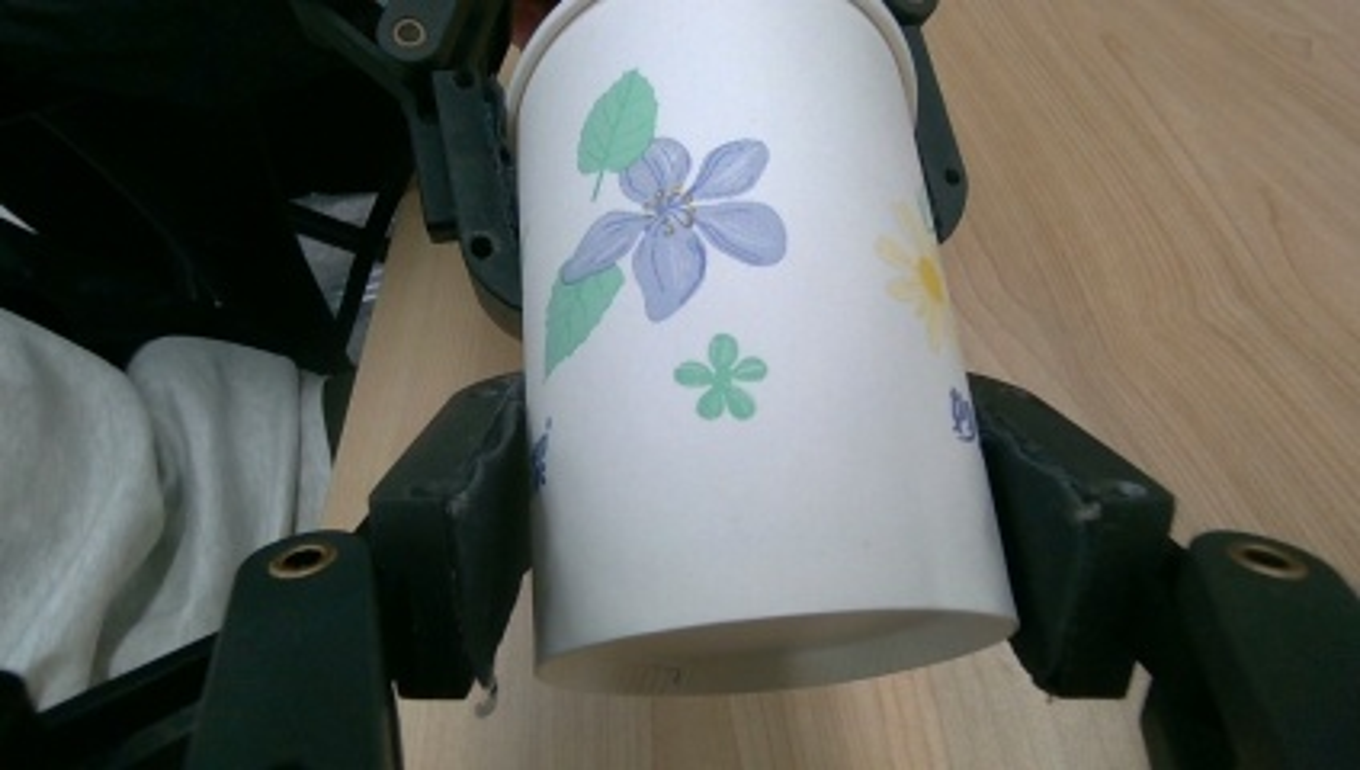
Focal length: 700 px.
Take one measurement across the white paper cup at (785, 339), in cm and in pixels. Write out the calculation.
Real size ≈ 5.0 cm
Edge pixels: (526, 352), (952, 332)
Apparent size = sqrt((952 - 526)^2 + (352 - 332)^2) = 426 px
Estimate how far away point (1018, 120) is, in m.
0.296
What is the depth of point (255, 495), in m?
0.278
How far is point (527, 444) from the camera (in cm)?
8.3
